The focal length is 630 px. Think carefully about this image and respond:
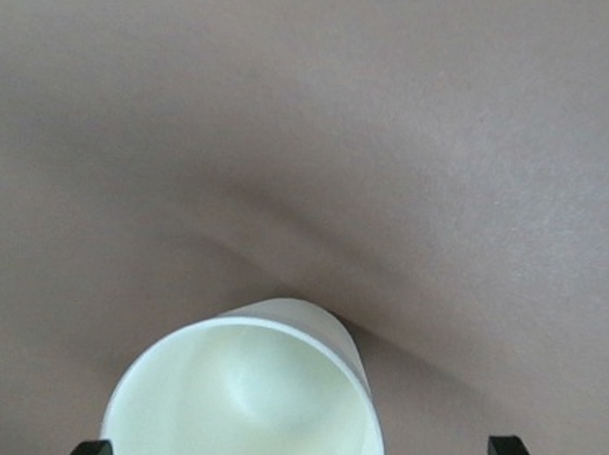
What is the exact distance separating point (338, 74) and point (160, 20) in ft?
0.230

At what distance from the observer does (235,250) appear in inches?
9.51

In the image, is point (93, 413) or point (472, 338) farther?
point (93, 413)

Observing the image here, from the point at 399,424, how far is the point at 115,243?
0.422 feet

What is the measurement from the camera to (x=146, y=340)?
0.249 meters

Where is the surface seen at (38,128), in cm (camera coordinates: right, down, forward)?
(-10.2, -3.8, 24.8)

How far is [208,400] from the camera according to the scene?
0.736 ft

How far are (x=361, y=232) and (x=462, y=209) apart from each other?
1.50 inches

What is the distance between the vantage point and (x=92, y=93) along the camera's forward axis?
244mm

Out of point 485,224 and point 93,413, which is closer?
point 485,224

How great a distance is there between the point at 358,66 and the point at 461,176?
5.5 centimetres

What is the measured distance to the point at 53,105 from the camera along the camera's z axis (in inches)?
9.72

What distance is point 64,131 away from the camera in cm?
24.7

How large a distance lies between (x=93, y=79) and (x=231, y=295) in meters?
0.098

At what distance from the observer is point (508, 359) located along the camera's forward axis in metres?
0.230

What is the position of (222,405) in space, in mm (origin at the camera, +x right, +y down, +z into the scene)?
(-29, 64, 231)

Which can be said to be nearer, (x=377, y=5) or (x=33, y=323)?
(x=377, y=5)

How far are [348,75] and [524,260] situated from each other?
9.4 cm

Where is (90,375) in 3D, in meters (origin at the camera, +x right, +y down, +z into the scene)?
(-0.083, 0.058, 0.253)

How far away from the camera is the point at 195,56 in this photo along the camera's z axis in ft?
0.780

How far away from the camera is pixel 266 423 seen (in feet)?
0.780
